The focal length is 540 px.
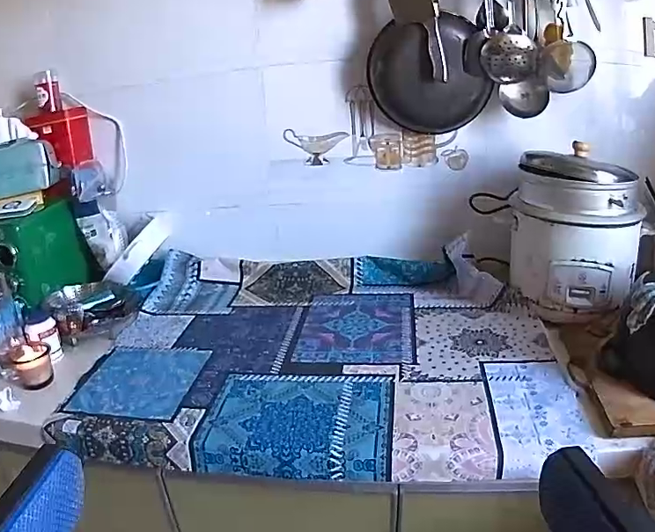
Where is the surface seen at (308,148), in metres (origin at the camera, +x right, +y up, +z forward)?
(-0.037, 0.236, 1.067)

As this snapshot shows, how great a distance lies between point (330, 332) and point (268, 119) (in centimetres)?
44.8

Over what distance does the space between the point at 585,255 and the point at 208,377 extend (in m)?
0.626

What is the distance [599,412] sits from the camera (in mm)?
631

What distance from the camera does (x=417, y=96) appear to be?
3.078 feet

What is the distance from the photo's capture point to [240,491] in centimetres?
68.4

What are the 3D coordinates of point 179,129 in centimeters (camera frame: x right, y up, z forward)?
(-30.9, 28.9, 108.4)

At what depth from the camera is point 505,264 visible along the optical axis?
108.0 centimetres

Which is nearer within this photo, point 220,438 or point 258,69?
point 220,438

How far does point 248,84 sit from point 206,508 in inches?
30.89

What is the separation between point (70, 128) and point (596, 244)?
103.1 centimetres

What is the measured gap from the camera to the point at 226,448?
0.637 m

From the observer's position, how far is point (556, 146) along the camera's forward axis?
99.6cm

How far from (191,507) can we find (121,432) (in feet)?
0.513

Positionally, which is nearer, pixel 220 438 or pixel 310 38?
pixel 220 438

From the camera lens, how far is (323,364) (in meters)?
0.819

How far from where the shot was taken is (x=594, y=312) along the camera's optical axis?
827mm

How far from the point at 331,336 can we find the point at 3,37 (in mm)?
1039

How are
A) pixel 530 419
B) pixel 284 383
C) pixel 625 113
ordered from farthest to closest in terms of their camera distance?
pixel 625 113, pixel 284 383, pixel 530 419

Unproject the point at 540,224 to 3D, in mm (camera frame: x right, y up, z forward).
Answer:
(348, 71, 836)

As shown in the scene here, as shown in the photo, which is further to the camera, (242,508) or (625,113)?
(625,113)

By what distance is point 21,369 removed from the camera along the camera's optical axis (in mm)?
760

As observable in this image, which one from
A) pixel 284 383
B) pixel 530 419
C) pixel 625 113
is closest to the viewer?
pixel 530 419
